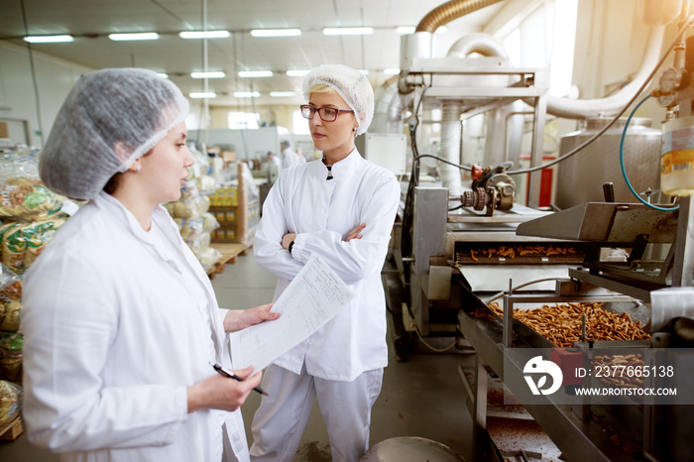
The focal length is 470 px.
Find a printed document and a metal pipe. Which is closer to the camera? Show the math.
Printed document: at (293, 316), depth ≈ 99.7 cm
Metal pipe: at (615, 99), depth ≈ 273.0 cm
Depths: 99.7 < 273.0
Closer to the camera: printed document
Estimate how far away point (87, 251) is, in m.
0.74
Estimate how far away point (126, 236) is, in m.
0.80
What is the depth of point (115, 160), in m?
0.78
